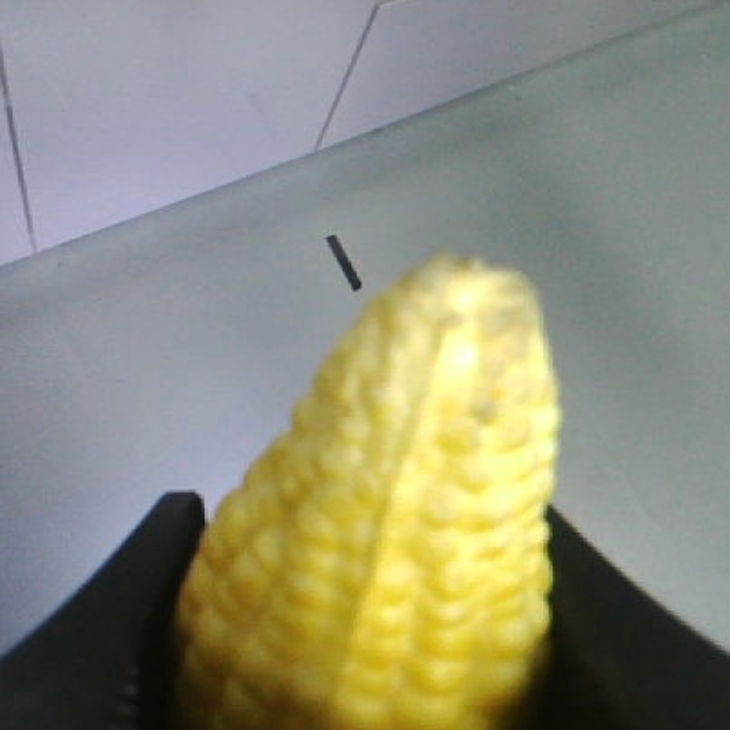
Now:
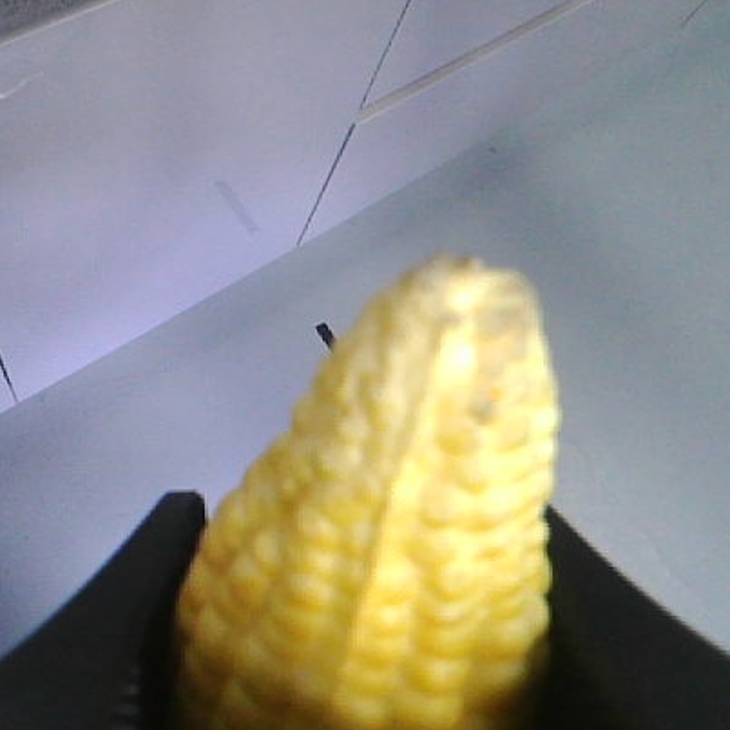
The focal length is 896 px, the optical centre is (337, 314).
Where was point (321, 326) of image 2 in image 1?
[332, 239]
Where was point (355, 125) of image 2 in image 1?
[379, 9]
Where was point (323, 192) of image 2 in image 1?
[343, 85]
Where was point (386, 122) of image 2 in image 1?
[409, 13]
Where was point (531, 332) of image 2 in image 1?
moved
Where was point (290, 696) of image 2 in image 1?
moved
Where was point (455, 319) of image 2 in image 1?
moved
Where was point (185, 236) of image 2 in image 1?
[205, 89]
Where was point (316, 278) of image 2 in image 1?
[331, 193]
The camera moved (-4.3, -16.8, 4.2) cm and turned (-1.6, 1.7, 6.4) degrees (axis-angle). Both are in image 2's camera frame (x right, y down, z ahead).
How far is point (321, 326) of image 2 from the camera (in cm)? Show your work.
Same point in image 1: (332, 239)
Lens distortion: small
Corrected for the turn = (332, 239) rotated by (1.6, -1.7, -6.4) degrees = (296, 216)
Shift in y = 216 − 326 = -110 px
Pixels from centre = 216 − 314 = -98 px
Depth = (focal length × move down − pixels from centre × move ahead) ÷ shift = (896 × (-16.8) − (-98) × 4.2) ÷ (-110) = (-15052.8 − (-411.6)) ÷ (-110) = -14641.2 ÷ (-110) = 133.1 cm
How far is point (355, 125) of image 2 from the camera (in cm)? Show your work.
Same point in image 1: (379, 9)
Lens distortion: small
Corrected for the turn = (379, 9) rotated by (1.6, -1.7, -6.4) degrees = (317, -20)
Shift in y = -20 − 125 = -145 px
Pixels from centre = -20 − 314 = -334 px
Depth = (focal length × move down − pixels from centre × move ahead) ÷ shift = (896 × (-16.8) − (-334) × 4.2) ÷ (-145) = (-15052.8 − (-1402.8)) ÷ (-145) = -13650 ÷ (-145) = 94.1 cm
